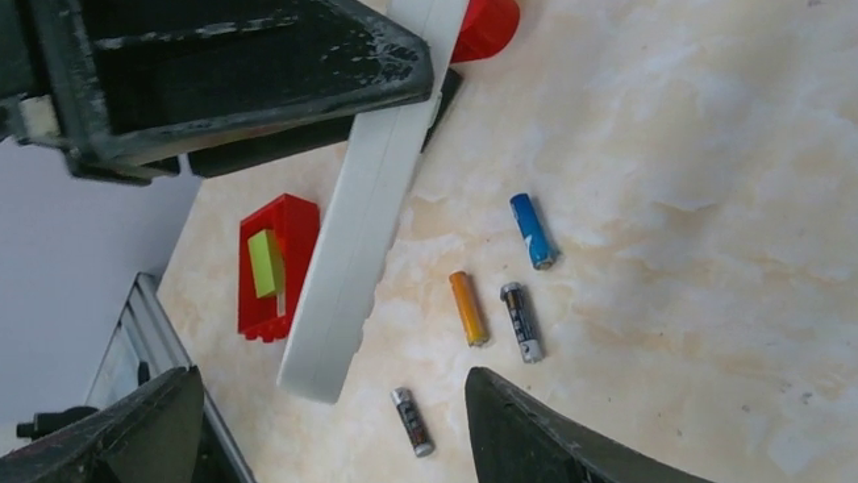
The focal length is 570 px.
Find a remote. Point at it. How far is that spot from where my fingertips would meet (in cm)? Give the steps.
Where the fingertips would meet: at (329, 380), depth ≈ 14.9 cm
Remote: at (371, 204), depth ≈ 15.1 cm
Ahead = object depth - fingertip depth = 15.1 - 14.9 = 0.2 cm
Right of the fingertips ≈ 1.1 cm
Down from the fingertips ≈ -4.6 cm
Total distance = √(ahead² + right² + down²) = √(0.2² + 1.1² + (-4.6)²) = 4.7 cm
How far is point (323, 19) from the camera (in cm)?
13.4
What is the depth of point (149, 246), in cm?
69.1
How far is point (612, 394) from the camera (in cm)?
25.5
